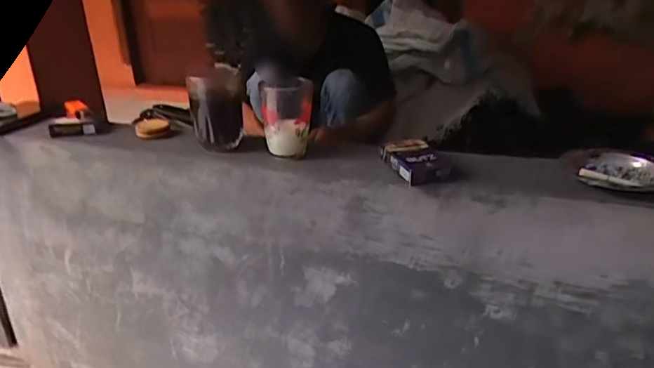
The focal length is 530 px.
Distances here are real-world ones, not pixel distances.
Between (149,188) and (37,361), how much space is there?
0.483 m

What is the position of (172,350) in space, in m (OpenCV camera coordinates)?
(-0.244, 0.262, 0.834)

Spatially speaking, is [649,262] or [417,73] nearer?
[649,262]

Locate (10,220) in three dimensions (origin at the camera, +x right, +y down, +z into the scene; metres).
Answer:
(-0.494, 0.058, 0.824)

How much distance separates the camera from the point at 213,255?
2.393 ft

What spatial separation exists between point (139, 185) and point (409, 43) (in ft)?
5.439

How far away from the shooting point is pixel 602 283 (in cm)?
56.5

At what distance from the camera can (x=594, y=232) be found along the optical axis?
1.781 feet

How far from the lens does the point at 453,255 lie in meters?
0.611

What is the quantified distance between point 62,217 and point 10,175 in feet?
0.329

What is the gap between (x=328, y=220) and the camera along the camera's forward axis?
0.647m

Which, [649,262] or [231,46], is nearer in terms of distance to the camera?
[649,262]

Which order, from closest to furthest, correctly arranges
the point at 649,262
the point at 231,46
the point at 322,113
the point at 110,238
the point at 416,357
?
the point at 649,262, the point at 416,357, the point at 110,238, the point at 322,113, the point at 231,46

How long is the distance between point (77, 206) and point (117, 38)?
6.475 feet

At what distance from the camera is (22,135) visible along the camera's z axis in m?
0.748

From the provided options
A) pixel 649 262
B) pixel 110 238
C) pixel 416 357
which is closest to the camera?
pixel 649 262

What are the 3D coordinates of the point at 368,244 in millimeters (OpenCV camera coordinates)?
(51, 74, 640)

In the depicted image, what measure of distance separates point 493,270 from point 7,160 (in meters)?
0.693

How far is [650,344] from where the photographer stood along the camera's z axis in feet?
1.893

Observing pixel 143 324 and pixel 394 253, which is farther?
pixel 143 324

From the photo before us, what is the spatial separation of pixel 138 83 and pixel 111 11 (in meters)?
0.420

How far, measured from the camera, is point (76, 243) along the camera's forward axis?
80.1cm

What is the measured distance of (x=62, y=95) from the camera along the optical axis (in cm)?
101.0
